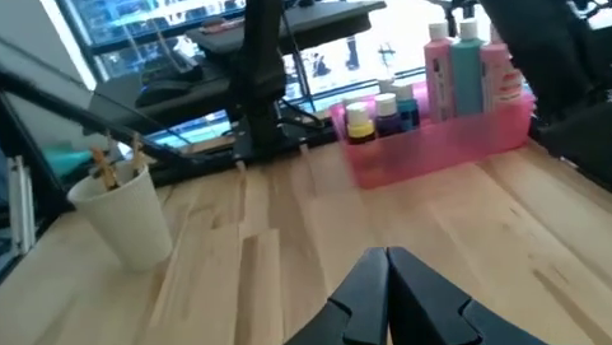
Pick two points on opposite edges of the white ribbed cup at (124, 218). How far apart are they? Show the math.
Real size ≈ 7.2 cm
Endpoints: (101, 237), (155, 193)
Size in pixels = √((155 - 101)² + (237 - 193)²) = 70 px
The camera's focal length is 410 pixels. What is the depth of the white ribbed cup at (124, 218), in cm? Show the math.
Depth = focal length × real size / size in pixels = 410 × 7.2 / 70 = 42.2 cm
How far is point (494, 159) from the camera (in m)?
0.54
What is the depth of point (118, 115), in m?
0.86
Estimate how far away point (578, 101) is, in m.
0.33
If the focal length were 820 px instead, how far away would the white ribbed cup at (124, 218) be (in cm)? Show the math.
Depth = focal length × real size / size in pixels = 820 × 7.2 / 70 = 84.3 cm
